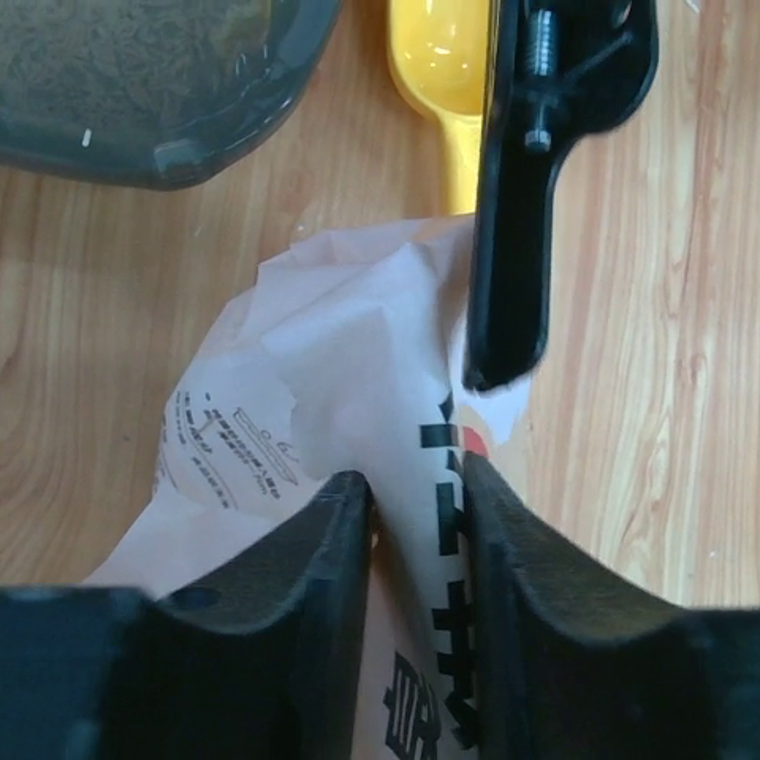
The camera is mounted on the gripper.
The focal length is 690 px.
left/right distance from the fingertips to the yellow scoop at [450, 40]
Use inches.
0.5in to the right.
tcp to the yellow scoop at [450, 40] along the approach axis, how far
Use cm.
Around 19.8cm.
